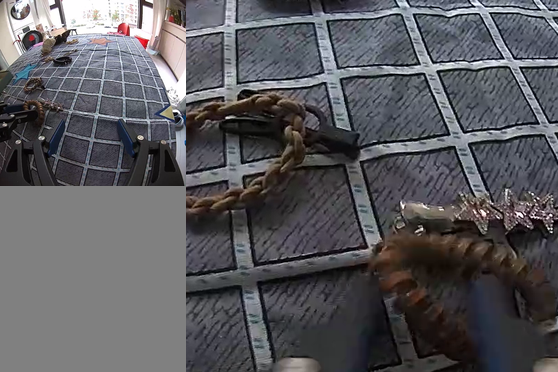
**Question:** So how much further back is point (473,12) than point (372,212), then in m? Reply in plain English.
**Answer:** Roughly 0.06 meters farther from the camera.

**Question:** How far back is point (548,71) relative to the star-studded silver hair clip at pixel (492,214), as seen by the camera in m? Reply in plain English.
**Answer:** 0.05 meters more distance.

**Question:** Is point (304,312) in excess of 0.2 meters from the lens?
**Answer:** No.

